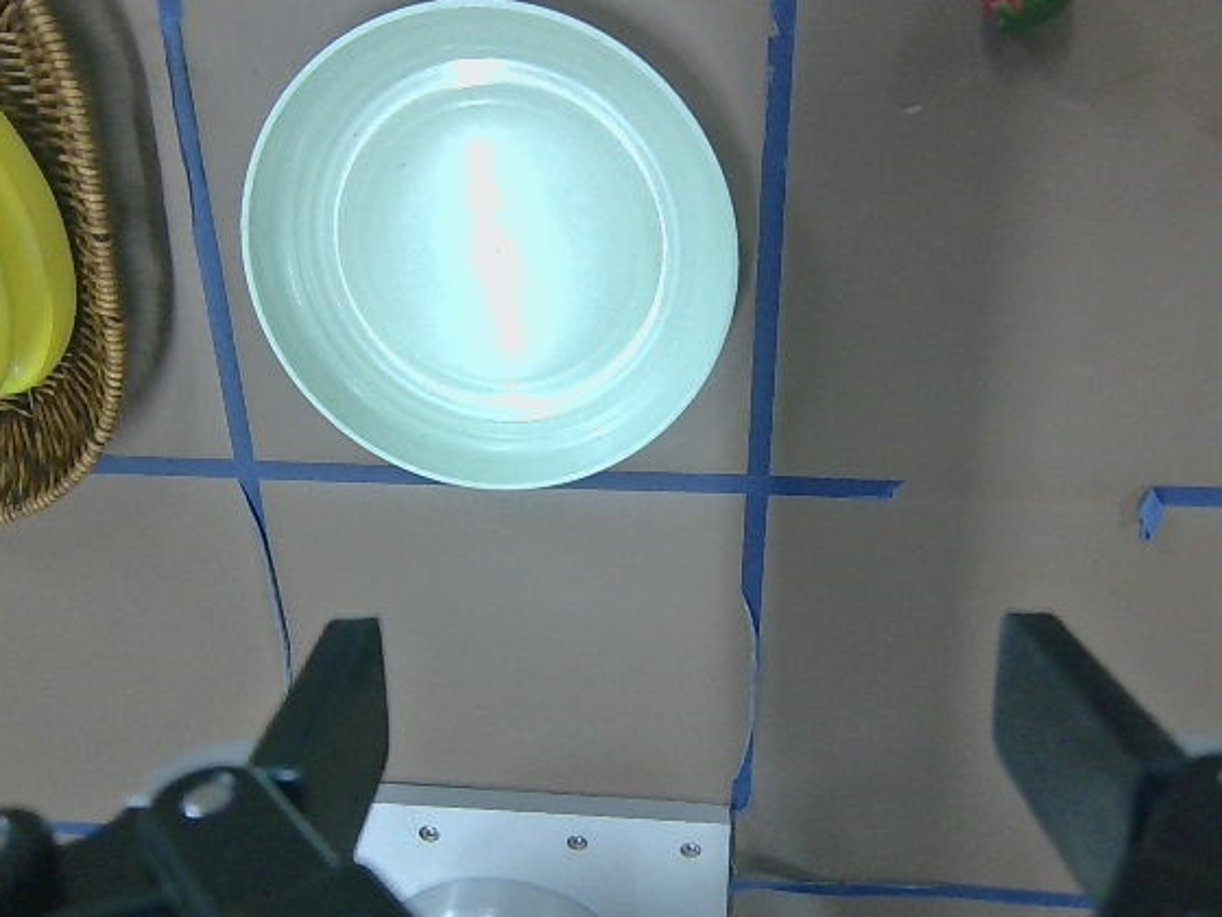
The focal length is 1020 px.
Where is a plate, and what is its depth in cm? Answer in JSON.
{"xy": [494, 241], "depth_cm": 41.4}
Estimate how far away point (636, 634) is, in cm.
49.4
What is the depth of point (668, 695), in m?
0.51
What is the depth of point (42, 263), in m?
0.40
